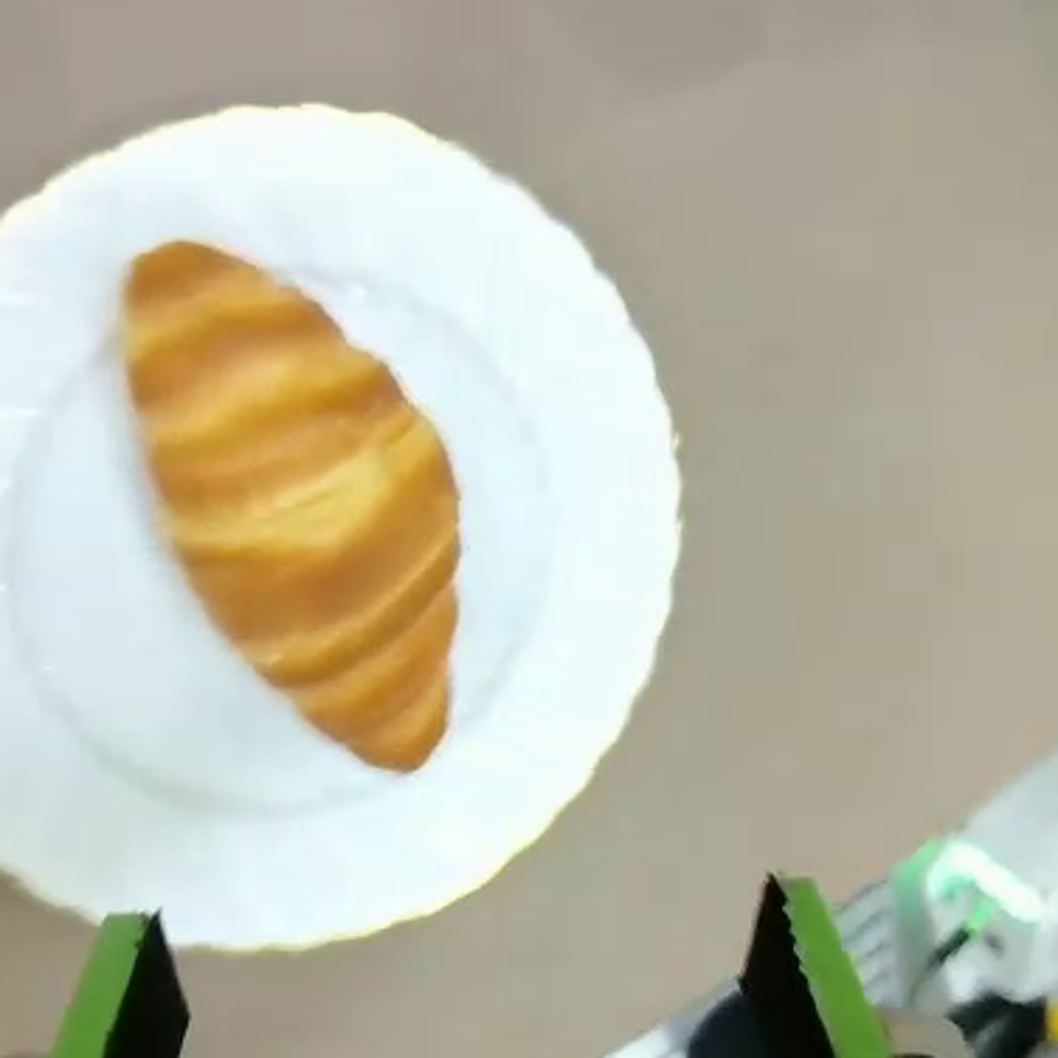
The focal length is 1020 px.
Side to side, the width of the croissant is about 0.067 meters.
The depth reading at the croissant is 0.221 meters.
